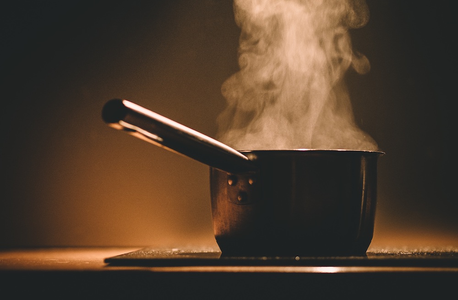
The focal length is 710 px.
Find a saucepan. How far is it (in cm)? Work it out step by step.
Position in the image: (271, 191)
Edge pixels: (102, 115), (372, 230)
Size in pixels = sqrt((372 - 102)^2 + (230 - 115)^2) = 293 px
Real size ≈ 28.5 cm
Distance from the camera = focal length * real size / size in pixels = 710 * 28.5 / 293 = 69.1 cm
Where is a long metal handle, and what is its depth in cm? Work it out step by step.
Position in the image: (174, 136)
Edge pixels: (104, 107), (255, 169)
Size in pixels = sqrt((255 - 104)^2 + (169 - 107)^2) = 163 px
Real size ≈ 14.2 cm
Distance from the camera = focal length * real size / size in pixels = 710 * 14.2 / 163 = 61.9 cm
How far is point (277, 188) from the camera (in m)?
0.69
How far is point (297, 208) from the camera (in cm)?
67.9
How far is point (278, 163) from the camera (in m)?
0.69
